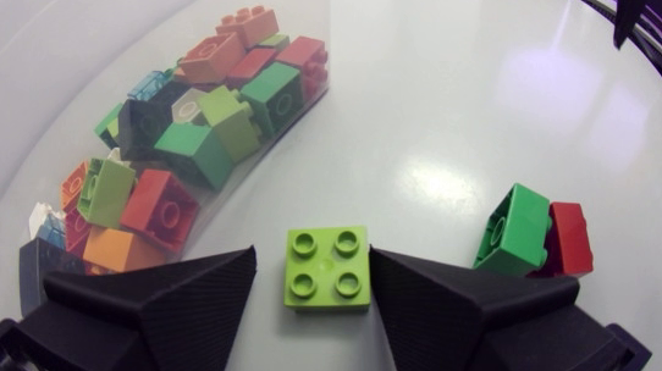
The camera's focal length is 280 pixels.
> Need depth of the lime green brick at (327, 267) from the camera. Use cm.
9.9 centimeters
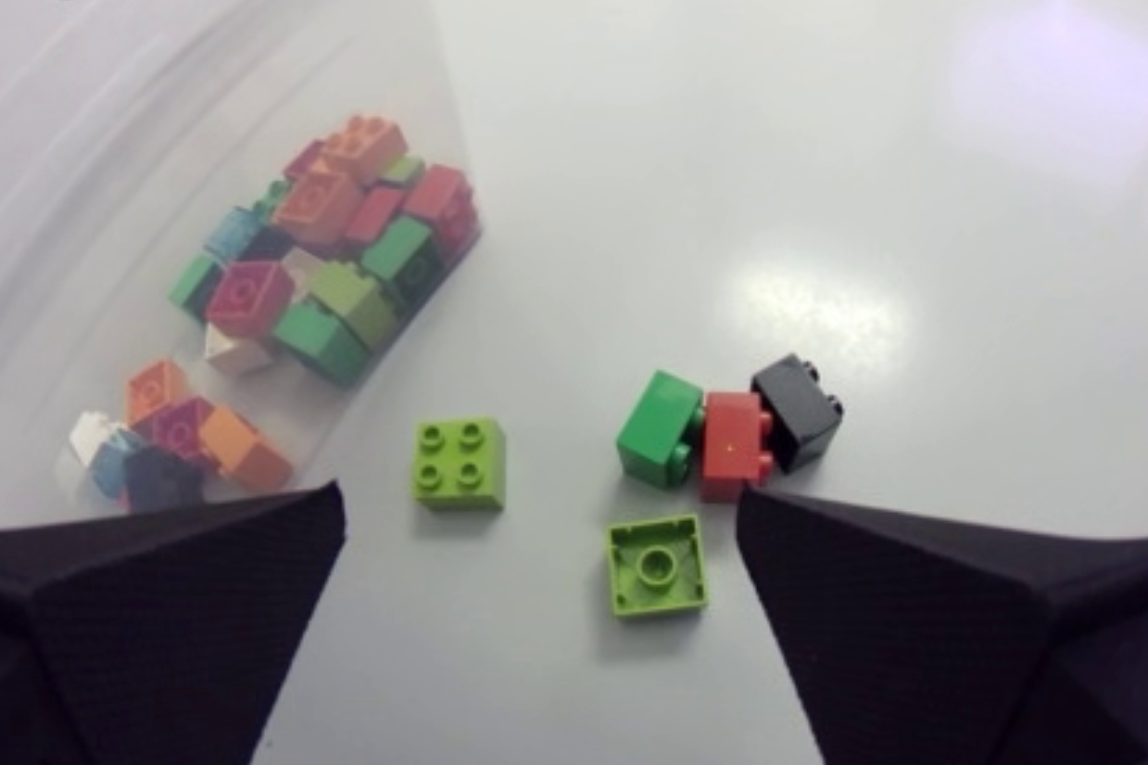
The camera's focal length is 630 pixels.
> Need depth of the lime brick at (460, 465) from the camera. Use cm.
23.0 centimeters
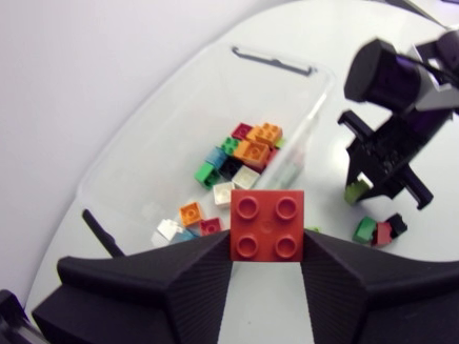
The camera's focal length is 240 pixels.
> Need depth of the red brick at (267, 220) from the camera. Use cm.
10.0 centimeters
